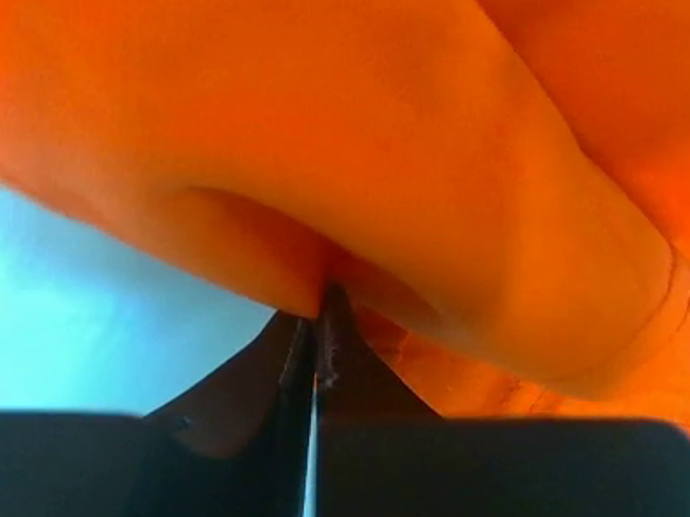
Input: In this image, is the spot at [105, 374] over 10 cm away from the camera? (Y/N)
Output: Y
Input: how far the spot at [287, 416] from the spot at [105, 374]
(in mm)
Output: About 86 mm apart.
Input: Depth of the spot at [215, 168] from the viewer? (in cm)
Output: 10.2 cm or so.
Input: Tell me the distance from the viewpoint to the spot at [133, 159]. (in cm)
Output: It's about 10.1 cm away.
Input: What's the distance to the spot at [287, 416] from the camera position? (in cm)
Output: 7.7 cm or so.
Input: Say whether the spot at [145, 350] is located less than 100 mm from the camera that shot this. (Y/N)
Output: N
